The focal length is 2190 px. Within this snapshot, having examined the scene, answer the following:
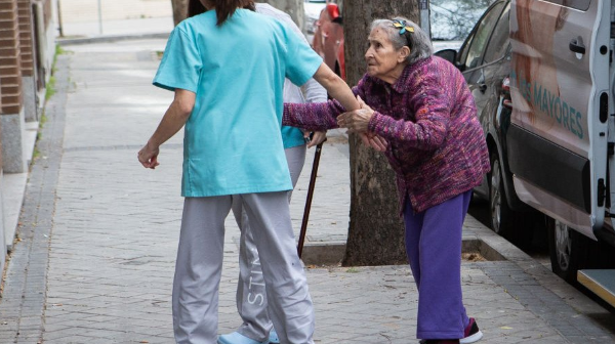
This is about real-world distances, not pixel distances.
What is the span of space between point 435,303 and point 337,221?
666 centimetres

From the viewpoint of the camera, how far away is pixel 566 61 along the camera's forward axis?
1124cm

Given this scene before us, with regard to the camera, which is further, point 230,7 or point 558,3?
point 558,3

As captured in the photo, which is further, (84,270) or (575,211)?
(84,270)

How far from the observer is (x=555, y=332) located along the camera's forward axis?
425 inches

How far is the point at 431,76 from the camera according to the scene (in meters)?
9.39

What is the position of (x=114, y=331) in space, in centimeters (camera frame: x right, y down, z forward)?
(-98, 81, 1109)

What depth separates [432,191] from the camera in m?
9.69

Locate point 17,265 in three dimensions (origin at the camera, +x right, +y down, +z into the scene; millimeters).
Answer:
(-1839, 596, 13909)

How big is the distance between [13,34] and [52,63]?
2274 centimetres

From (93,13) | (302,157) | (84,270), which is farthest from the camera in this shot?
(93,13)

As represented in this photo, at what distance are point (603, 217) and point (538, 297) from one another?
155cm

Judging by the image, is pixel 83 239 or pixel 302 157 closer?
pixel 302 157

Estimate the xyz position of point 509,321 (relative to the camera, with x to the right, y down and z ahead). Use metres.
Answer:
(1.03, 0.76, 11.15)

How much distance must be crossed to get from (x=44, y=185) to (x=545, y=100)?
8.31 metres

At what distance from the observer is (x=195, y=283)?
9.16m

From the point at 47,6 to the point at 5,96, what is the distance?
26.0 meters

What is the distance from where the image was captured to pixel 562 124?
37.7 ft

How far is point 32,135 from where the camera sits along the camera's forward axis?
24.0 metres

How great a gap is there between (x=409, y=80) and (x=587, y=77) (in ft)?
4.93

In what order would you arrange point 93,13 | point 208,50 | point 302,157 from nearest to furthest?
point 208,50 → point 302,157 → point 93,13

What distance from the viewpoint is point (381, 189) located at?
13524 mm

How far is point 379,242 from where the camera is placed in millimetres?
13687
